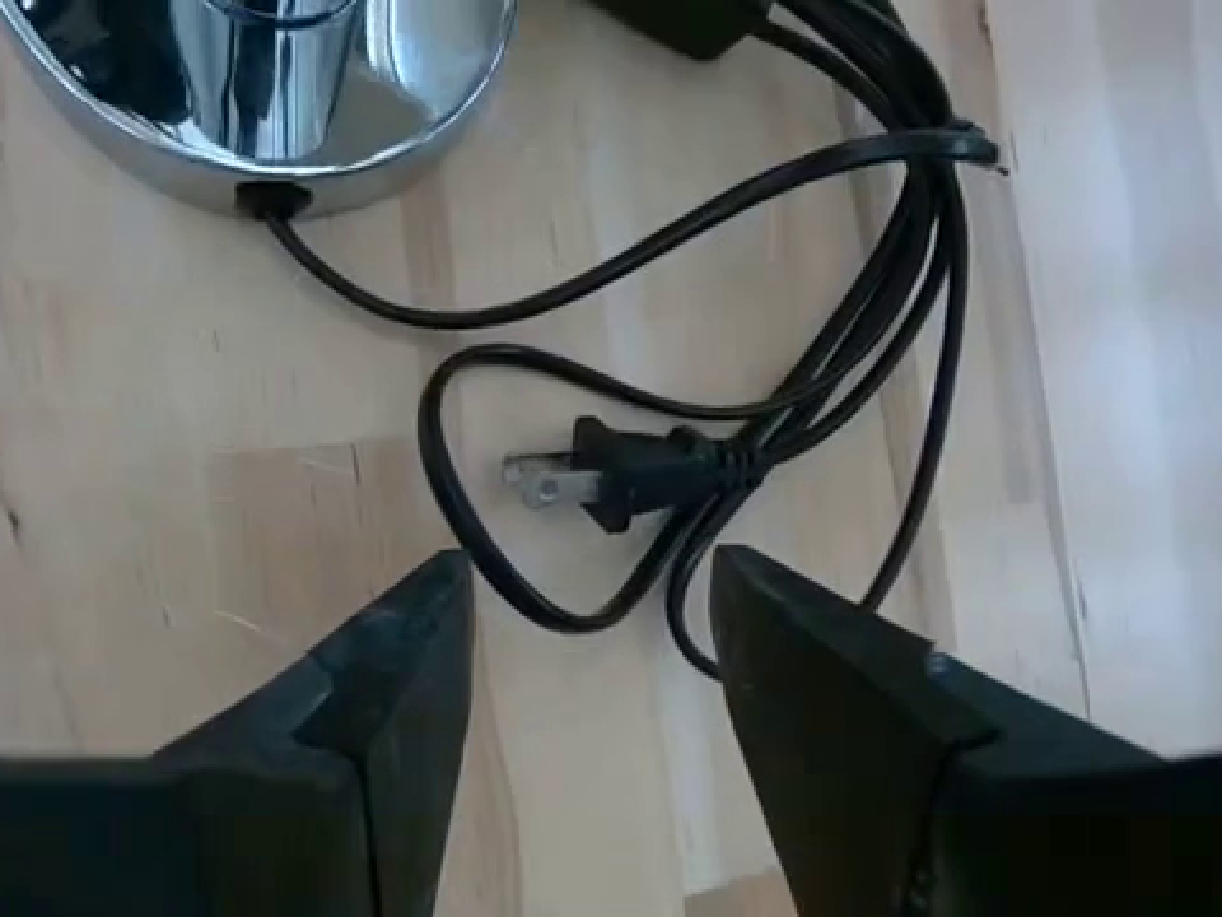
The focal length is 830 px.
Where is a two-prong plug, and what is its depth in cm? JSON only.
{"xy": [625, 475], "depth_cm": 16.5}
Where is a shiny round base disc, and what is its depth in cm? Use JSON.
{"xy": [232, 92], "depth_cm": 15.1}
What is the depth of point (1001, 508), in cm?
22.1
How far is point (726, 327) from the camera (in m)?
0.196
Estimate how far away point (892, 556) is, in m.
0.205
